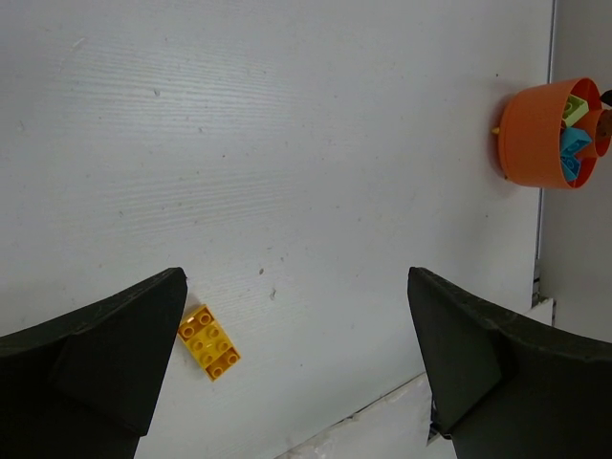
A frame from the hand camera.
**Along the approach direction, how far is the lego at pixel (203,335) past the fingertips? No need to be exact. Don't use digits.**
Five centimetres

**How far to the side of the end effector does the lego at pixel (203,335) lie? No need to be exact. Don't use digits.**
Left by eight centimetres

